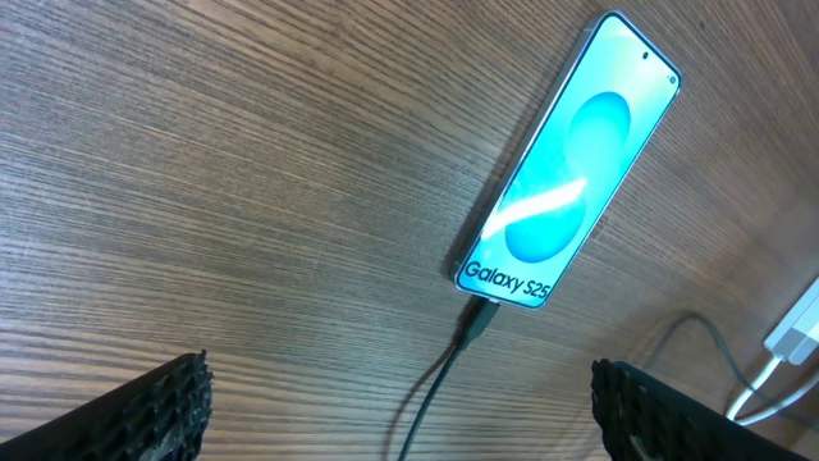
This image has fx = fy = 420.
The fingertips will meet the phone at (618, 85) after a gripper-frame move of 10.0cm to the right, 4.8cm up and 13.7cm forward.
